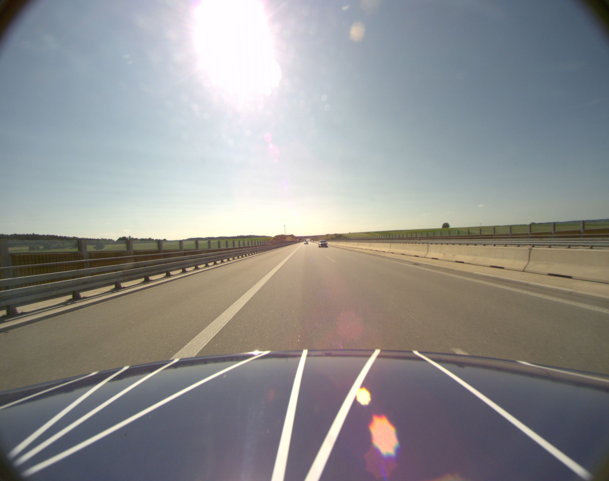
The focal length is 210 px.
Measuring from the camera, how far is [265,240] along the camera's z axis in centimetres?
4145

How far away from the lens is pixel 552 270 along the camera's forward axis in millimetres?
6555

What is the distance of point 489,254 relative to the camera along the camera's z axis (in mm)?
8882

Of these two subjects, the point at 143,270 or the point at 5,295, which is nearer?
the point at 5,295

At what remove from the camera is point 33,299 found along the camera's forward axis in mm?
4949

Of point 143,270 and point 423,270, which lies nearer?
point 143,270

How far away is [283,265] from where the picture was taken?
14.8 metres

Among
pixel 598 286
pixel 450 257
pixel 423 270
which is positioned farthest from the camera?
pixel 450 257

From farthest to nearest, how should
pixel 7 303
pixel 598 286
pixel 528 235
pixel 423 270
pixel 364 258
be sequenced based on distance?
pixel 528 235
pixel 364 258
pixel 423 270
pixel 598 286
pixel 7 303

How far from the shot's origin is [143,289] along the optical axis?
25.6 ft

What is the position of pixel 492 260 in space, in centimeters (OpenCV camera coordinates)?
(760, 69, 868)

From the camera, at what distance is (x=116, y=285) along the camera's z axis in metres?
7.03

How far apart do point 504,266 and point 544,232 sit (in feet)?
62.5

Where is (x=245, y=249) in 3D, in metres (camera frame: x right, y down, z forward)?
(-7.59, 0.81, 26.81)

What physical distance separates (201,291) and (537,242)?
27.2 metres

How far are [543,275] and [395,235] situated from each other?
49.0m

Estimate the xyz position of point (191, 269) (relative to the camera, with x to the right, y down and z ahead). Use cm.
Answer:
(-698, 166, 1305)

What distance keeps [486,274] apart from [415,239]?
36.3 m

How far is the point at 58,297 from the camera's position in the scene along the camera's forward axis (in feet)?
17.7

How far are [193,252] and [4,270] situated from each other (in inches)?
360

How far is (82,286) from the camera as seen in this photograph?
5991mm

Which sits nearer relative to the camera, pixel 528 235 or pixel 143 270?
pixel 143 270

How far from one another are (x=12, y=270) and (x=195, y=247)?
9685mm
